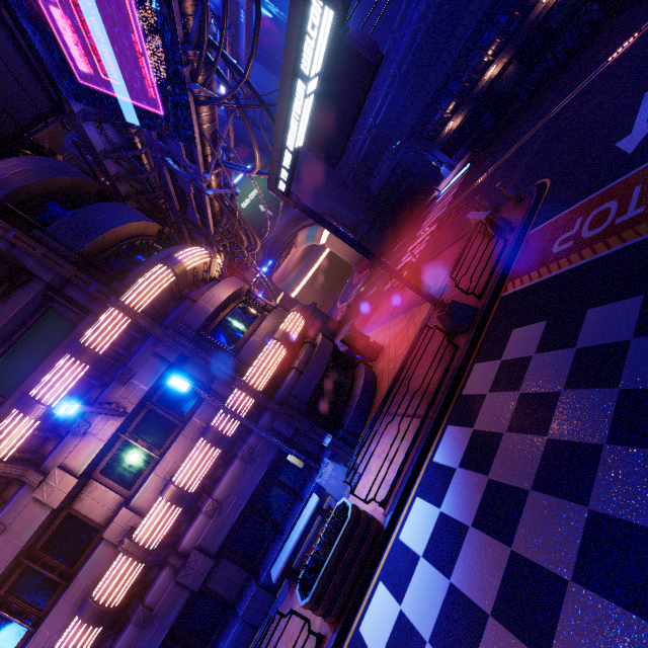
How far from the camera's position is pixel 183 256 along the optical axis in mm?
11930

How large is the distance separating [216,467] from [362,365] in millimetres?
7401

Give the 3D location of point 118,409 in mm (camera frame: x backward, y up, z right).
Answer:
(-10156, -2682, -6427)

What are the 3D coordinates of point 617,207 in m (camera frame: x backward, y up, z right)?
(-7.37, 2.66, 6.67)

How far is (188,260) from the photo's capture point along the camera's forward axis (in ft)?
39.4

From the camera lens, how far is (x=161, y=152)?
13250mm

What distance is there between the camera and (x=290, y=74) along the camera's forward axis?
6102 mm

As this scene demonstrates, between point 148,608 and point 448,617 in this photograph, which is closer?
point 448,617

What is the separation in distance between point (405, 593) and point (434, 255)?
15.7 m

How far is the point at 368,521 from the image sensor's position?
297 inches

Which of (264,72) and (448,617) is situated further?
(264,72)

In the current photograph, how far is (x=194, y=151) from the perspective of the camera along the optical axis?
11.8 meters

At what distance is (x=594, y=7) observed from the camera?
56.2ft

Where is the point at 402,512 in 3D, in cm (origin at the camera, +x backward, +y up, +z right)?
(-752, -438, 182)

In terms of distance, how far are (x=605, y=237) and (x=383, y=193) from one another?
35.6 metres

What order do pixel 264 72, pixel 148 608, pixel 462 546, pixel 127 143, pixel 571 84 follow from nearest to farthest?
pixel 462 546, pixel 148 608, pixel 127 143, pixel 571 84, pixel 264 72

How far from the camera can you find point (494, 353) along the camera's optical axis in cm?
809

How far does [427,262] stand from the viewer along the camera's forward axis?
18391 millimetres

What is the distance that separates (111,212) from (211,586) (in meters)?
13.5

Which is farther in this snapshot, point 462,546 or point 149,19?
point 149,19

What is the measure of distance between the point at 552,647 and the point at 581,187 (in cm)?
1047

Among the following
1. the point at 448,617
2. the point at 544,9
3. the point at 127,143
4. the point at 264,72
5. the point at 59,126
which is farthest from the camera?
the point at 59,126

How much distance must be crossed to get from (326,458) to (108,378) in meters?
7.70
